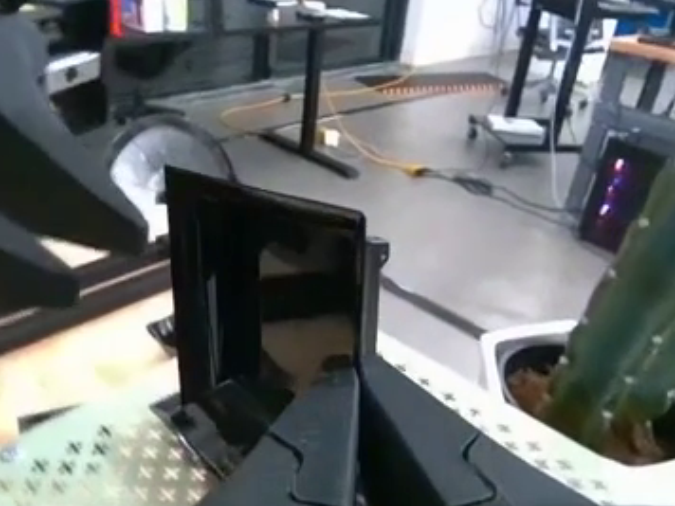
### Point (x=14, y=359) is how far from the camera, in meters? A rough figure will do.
0.52 meters

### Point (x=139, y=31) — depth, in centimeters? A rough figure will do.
227 centimeters

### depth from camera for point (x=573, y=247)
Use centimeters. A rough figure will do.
281 centimeters

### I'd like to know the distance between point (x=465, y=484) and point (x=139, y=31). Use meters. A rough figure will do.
2.49 meters

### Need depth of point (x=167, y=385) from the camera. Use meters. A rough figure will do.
0.31 meters

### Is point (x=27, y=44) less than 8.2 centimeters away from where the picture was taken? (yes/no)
No

